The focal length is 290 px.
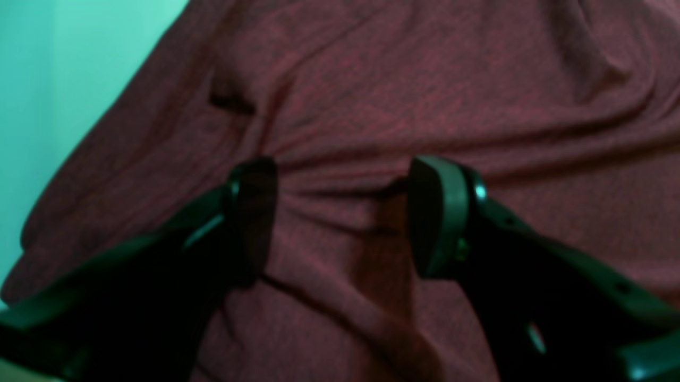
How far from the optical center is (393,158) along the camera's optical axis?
0.444 ft

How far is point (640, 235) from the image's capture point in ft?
0.472

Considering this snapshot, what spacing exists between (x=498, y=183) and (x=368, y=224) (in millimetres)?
68

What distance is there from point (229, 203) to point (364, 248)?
72 millimetres

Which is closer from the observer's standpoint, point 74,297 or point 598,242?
point 74,297

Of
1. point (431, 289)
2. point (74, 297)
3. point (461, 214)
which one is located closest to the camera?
point (74, 297)

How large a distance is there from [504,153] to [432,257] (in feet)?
0.288

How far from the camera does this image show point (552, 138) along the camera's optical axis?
0.474 feet

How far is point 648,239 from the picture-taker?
143 millimetres

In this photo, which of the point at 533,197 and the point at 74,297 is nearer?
the point at 74,297

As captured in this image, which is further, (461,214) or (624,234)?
(624,234)

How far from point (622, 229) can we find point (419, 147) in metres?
0.113

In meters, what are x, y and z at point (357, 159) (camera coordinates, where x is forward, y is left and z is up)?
(0.134, -0.006, 0.016)

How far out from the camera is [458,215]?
0.078 metres

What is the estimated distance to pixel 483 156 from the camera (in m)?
0.141

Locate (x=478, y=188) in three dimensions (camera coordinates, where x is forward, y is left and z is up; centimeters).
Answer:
(7.9, -3.6, 0.1)

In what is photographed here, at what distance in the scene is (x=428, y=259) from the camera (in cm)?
8.6

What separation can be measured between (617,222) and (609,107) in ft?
0.195

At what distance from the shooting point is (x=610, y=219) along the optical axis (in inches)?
5.75

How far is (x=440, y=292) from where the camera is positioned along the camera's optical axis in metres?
0.130

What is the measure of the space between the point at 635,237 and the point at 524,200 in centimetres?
6.0

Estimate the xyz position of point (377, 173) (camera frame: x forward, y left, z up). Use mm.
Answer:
(133, -15, 10)

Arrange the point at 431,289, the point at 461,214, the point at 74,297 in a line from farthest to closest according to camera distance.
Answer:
the point at 431,289 → the point at 461,214 → the point at 74,297
